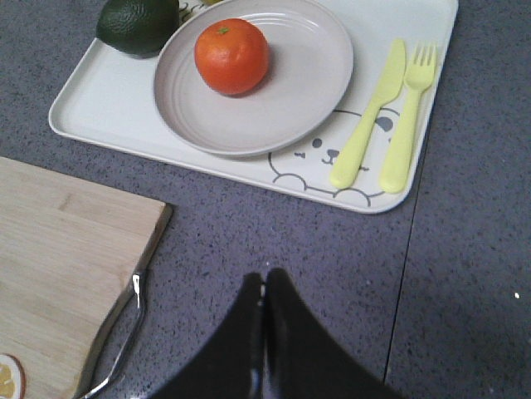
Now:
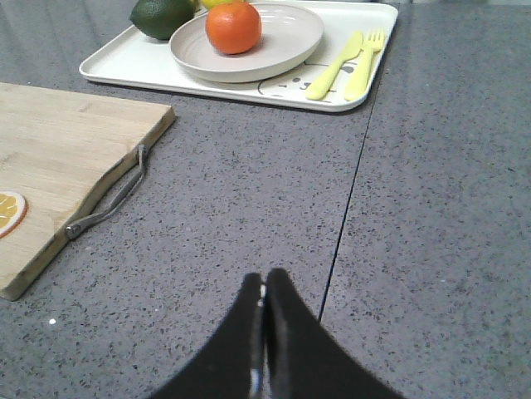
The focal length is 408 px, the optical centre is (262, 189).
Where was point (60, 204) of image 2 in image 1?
[58, 376]
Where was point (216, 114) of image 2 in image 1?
[221, 203]
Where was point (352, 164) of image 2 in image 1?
[389, 309]
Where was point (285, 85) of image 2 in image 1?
[303, 153]
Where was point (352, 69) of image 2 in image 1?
[390, 123]
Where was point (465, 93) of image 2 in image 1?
out of view
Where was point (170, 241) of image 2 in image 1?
out of view
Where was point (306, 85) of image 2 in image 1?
[330, 155]
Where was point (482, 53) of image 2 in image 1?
out of view
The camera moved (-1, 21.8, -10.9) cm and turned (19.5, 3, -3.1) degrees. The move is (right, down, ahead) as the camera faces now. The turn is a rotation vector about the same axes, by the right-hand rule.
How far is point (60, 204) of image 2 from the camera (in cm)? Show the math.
In image 1: (58, 376)
Lens distortion: small
Without the rotation = (58, 376) rotated by (-19.5, -3, 3.1) degrees = (-46, 579)
Disparity in y = 579 - 204 = 375 px
Pixels from centre = 579 - 189 = 390 px
Depth = (focal length * move down - pixels from centre * move ahead) / disparity = (408 * 21.8 - 390 * (-10.9)) / 375 = (8894.4 - (-4251)) / 375 = 13145.4 / 375 = 35.1 cm
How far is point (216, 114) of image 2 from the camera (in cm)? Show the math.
In image 1: (221, 203)
Lens distortion: small
Without the rotation = (221, 203) rotated by (-19.5, -3, 3.1) degrees = (191, 347)
Disparity in y = 347 - 114 = 233 px
Pixels from centre = 347 - 189 = 158 px
Depth = (focal length * move down - pixels from centre * move ahead) / disparity = (408 * 21.8 - 158 * (-10.9)) / 233 = (8894.4 - (-1722.2)) / 233 = 10616.6 / 233 = 45.6 cm
